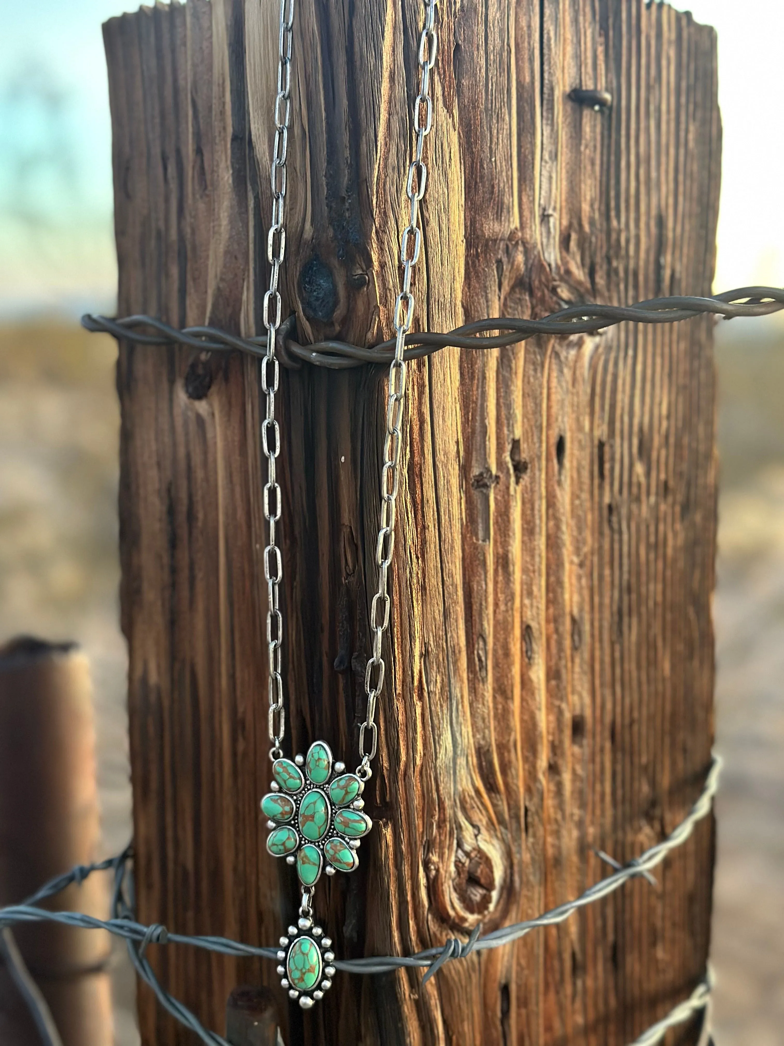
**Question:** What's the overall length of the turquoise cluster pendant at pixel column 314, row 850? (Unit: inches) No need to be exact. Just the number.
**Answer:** 3

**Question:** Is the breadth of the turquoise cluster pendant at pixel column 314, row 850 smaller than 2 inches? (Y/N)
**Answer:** Y

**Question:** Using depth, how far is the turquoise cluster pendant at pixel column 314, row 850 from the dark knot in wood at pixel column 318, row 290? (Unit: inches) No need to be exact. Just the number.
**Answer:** 7

